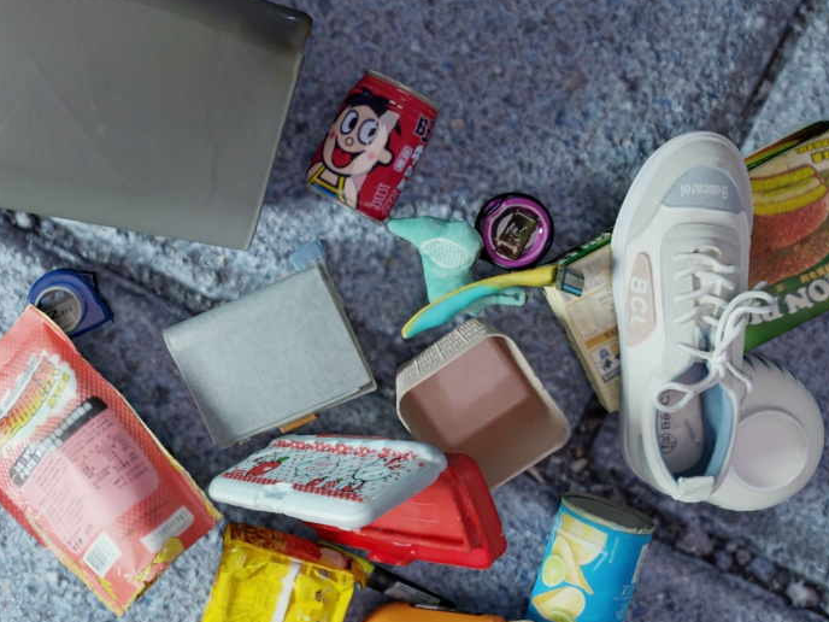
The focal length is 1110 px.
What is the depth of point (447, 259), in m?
0.771
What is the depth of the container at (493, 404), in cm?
77.4
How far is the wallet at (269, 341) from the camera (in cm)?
80.8
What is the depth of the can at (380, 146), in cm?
77.6
